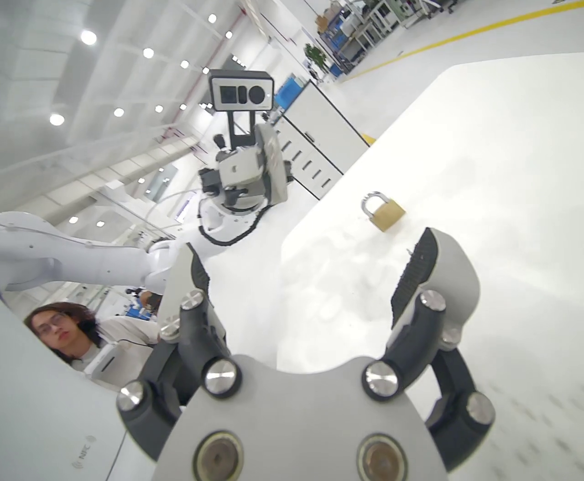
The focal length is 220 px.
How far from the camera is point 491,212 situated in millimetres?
218

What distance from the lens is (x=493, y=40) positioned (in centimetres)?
165.5

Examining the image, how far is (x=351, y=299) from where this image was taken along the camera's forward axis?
30.7 cm

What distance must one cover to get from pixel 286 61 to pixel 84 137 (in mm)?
4829

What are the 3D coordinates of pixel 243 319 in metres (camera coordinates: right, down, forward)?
(-0.541, 0.873, 2.154)

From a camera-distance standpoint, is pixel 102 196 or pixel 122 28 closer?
pixel 122 28

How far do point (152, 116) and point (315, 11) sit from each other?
177.44 inches

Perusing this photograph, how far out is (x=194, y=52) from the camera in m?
4.679

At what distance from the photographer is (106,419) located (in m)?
0.270

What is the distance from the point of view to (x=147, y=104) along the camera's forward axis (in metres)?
4.580

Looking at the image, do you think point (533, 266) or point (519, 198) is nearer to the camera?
point (533, 266)

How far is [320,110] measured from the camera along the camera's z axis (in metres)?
2.123

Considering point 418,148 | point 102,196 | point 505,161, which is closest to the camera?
point 505,161

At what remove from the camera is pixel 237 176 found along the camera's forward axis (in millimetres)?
168

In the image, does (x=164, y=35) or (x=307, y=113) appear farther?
(x=164, y=35)

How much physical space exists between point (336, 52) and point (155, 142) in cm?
509.1

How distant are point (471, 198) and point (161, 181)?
660.3 centimetres

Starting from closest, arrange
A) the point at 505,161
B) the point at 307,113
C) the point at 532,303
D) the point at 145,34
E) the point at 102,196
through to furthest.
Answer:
the point at 532,303 → the point at 505,161 → the point at 307,113 → the point at 145,34 → the point at 102,196

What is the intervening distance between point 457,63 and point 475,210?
8.584ft

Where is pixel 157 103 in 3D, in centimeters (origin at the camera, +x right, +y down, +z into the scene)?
(-333.1, -302.8, 482.7)

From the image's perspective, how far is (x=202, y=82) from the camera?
5.255m

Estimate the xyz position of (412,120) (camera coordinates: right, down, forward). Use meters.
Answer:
(0.245, -0.241, 0.459)

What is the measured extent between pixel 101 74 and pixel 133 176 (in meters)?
2.331
